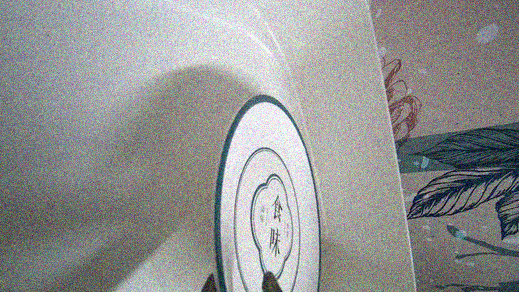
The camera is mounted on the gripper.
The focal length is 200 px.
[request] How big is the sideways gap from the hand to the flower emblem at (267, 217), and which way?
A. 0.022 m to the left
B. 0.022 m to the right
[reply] B
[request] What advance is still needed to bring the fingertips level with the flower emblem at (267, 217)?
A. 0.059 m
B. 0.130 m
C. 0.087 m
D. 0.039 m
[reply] A
